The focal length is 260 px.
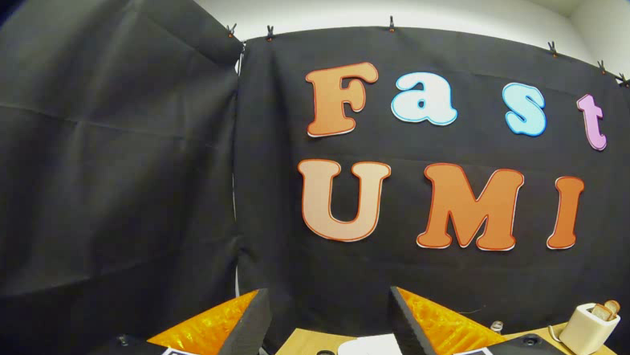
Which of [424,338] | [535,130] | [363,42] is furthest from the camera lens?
[363,42]

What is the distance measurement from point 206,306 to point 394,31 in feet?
4.610

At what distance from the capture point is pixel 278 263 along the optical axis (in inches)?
37.73

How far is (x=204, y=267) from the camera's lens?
80.1cm

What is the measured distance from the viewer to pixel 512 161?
680mm

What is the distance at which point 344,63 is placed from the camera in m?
0.893

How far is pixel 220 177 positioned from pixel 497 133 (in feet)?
3.319

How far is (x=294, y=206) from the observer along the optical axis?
933 millimetres

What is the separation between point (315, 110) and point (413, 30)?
0.569 m

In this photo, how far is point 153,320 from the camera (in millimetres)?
545

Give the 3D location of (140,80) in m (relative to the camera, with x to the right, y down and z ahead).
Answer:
(-0.483, -0.307, 0.540)

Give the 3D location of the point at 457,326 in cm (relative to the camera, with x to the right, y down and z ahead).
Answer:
(6.4, 7.7, 8.5)

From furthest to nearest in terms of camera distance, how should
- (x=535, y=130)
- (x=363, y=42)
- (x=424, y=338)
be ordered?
(x=363, y=42) → (x=535, y=130) → (x=424, y=338)

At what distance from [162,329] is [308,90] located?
107.9cm

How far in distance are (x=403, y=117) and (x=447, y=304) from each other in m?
0.760

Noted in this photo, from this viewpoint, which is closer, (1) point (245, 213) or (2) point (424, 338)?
(2) point (424, 338)

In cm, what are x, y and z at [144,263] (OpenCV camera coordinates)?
(-48.0, 26.5, 56.6)

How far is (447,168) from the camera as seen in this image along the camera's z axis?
748 mm

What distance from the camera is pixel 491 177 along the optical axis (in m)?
0.698

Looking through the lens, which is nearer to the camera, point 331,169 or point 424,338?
point 424,338

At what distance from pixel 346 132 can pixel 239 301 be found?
800 mm

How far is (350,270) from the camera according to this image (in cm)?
83.7

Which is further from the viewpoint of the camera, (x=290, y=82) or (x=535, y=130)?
(x=290, y=82)
